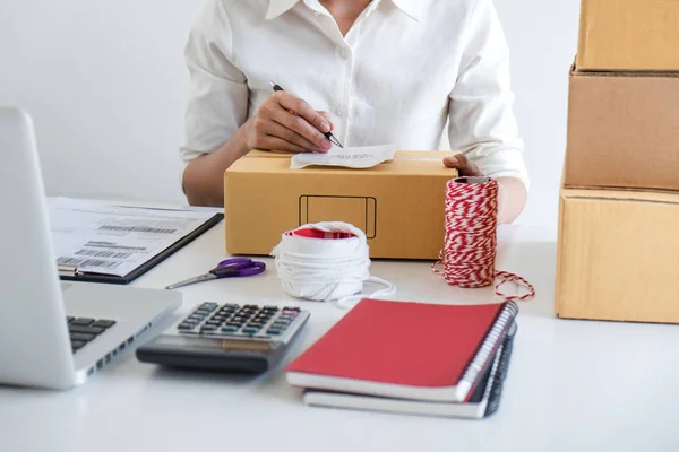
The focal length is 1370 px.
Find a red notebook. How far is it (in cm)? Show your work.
Position in the image: (405, 350)
Edge pixels: (288, 368), (505, 335)
Apparent size = √((505 - 288)² + (368 - 335)²) = 219 px
Real size ≈ 20.0 cm
Distance = focal length × real size / apparent size = 1370 × 20.0 / 219 = 125.1 cm
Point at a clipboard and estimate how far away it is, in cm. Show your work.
Position in the image: (145, 266)
Edge pixels: (61, 279), (223, 218)
Apparent size = √((223 - 61)² + (279 - 218)²) = 173 px
Real size ≈ 19.2 cm
Distance = focal length × real size / apparent size = 1370 × 19.2 / 173 = 152.0 cm
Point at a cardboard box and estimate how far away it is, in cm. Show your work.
Position in the image: (337, 198)
Edge pixels: (224, 200), (441, 202)
Apparent size = √((441 - 224)² + (202 - 200)²) = 217 px
Real size ≈ 25.2 cm
Distance = focal length × real size / apparent size = 1370 × 25.2 / 217 = 159.1 cm
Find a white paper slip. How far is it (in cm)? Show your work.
Position in the image: (115, 234)
Edge pixels: (52, 237), (214, 215)
Apparent size = √((214 - 52)² + (237 - 215)²) = 163 px
Real size ≈ 20.1 cm
Distance = focal length × real size / apparent size = 1370 × 20.1 / 163 = 168.9 cm
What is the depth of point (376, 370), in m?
1.211
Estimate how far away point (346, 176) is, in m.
1.578
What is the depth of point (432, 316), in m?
1.342
